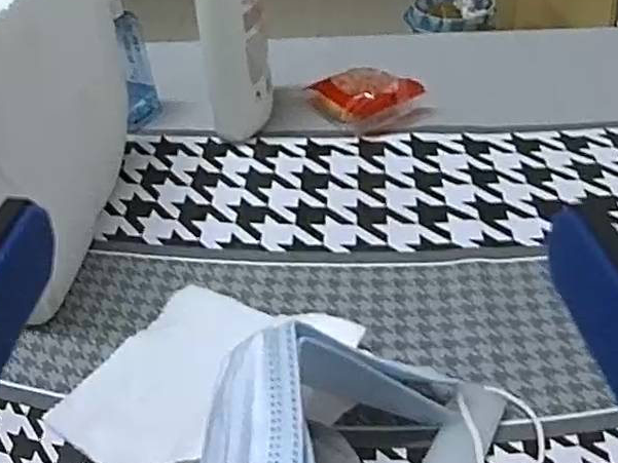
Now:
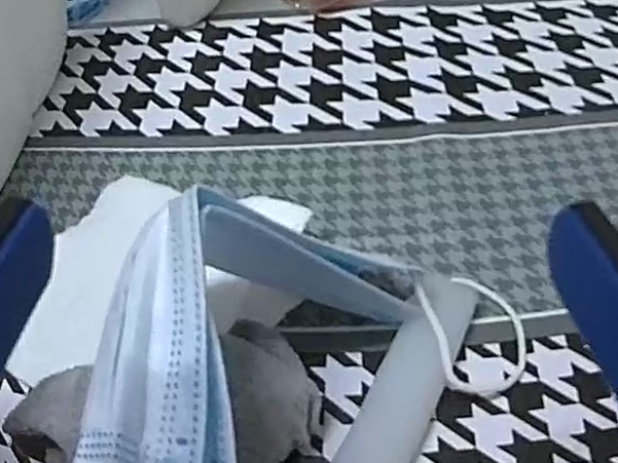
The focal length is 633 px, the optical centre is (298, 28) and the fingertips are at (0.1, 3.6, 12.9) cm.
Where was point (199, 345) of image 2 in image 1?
[296, 449]
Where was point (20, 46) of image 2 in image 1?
[88, 156]
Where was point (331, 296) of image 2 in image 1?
[382, 401]
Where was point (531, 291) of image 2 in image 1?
[549, 397]
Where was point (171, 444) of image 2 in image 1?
out of view
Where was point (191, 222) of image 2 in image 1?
[289, 350]
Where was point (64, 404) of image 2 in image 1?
out of view
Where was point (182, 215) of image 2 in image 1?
[280, 344]
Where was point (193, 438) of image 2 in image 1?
out of view
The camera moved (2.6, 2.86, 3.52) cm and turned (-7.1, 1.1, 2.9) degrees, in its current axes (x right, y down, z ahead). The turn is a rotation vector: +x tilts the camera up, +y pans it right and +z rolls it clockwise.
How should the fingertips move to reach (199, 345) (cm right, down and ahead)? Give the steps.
Match in image 1: (296, 449)
Lens distortion: too large to triangulate
Depth by eye ≈ 13.8 cm
Right of the camera ≈ -2.4 cm
Down from the camera ≈ 7.7 cm
From the fingertips = (right, down, depth) - fingertips = (-2.4, 7.7, 13.8) - (0.1, 3.6, 12.9) = (-2.5, 4.1, 0.9) cm
Between the fingers? no
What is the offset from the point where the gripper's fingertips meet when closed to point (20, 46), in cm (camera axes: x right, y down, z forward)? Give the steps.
Match in image 1: (88, 156)
Lens distortion: too large to triangulate
Depth by eye ≈ 32.5 cm
Right of the camera ≈ -15.4 cm
Down from the camera ≈ 1.0 cm
From the fingertips = (right, down, depth) - fingertips = (-15.4, 1.0, 32.5) - (0.1, 3.6, 12.9) = (-15.5, -2.6, 19.6) cm
Between the fingers? no
